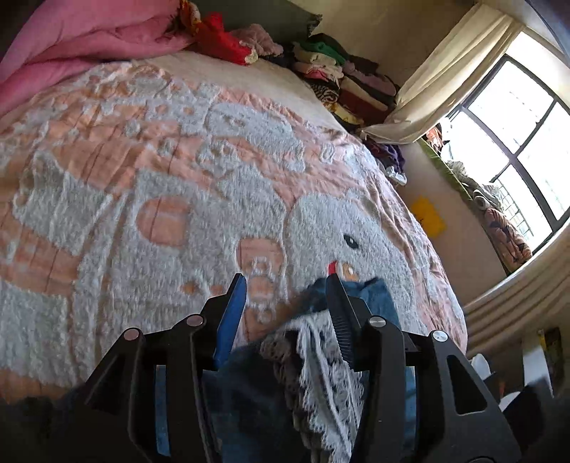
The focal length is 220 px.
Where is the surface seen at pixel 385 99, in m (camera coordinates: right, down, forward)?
(0.875, -1.103, 1.519)

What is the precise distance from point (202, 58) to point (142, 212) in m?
0.758

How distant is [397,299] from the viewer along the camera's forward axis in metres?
0.269

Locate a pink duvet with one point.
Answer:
(89, 39)

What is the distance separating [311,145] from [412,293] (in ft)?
1.147

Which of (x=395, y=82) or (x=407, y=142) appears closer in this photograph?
(x=407, y=142)

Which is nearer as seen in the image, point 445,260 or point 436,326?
point 436,326

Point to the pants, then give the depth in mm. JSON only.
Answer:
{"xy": [378, 296], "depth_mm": 217}

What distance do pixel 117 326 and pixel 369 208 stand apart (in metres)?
0.438

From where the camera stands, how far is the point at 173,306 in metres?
0.132

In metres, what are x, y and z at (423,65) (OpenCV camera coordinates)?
(1.248, -1.449, 1.256)

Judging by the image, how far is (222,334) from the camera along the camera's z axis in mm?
75

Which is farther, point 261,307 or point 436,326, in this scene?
point 436,326

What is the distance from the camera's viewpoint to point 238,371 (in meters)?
0.114

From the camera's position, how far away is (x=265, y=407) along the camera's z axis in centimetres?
9.9

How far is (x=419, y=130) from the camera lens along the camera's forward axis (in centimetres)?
133.4

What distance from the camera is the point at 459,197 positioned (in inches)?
50.17

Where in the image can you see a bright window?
[517,125]

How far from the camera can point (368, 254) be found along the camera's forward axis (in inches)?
12.20

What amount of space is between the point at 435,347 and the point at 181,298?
152mm

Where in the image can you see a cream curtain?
[445, 78]

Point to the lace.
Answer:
[321,356]
